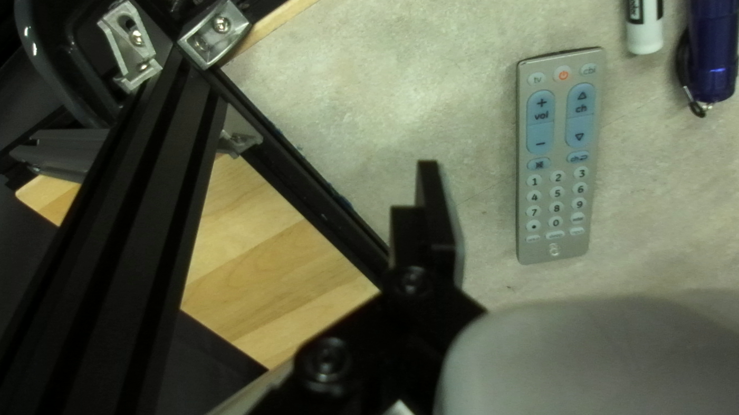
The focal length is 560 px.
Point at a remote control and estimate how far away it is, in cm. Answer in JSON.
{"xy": [559, 76], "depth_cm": 30.8}
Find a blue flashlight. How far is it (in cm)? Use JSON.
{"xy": [707, 50], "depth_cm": 30.6}
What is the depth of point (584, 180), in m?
0.35
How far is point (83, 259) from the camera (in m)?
0.17
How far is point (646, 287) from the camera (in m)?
0.46
